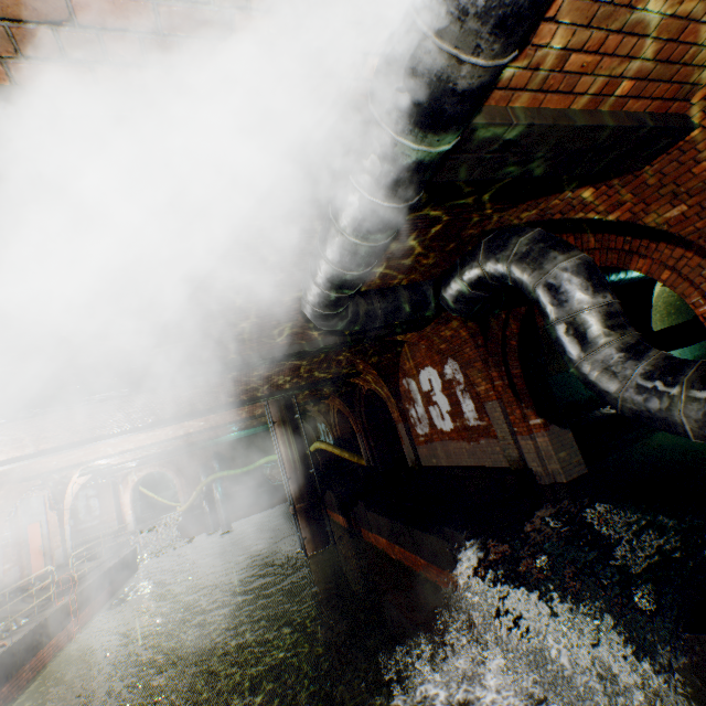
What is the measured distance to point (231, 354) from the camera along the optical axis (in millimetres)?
6277

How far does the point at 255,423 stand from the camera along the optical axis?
20.2 m

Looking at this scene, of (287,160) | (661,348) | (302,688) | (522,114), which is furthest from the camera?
(302,688)

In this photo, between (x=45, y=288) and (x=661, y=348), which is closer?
(x=45, y=288)

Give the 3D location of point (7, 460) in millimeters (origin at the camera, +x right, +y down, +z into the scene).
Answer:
(-8779, 2730, 8961)

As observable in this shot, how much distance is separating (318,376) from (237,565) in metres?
17.6

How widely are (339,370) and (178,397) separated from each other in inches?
191

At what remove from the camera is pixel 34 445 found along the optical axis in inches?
348

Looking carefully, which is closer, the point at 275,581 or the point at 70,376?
the point at 70,376

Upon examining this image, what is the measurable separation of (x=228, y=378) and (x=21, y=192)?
25.3 feet

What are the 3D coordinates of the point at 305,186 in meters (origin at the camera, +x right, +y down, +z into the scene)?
(-0.34, -1.17, 2.48)

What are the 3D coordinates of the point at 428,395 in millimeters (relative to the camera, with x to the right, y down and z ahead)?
(2316, 1302, 10820)

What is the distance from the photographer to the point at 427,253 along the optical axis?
5398 millimetres

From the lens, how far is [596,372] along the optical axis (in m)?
3.03

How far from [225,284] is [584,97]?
3945mm

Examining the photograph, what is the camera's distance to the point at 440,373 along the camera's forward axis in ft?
32.7

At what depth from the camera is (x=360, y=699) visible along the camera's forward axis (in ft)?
34.4

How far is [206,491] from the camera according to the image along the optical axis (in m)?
24.5

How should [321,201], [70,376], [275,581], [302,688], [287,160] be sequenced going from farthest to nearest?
[275,581]
[302,688]
[70,376]
[321,201]
[287,160]

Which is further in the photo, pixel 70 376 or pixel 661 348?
pixel 661 348

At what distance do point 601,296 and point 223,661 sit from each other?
20415 mm

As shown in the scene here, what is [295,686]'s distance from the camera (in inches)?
490

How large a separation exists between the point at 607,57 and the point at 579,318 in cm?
189
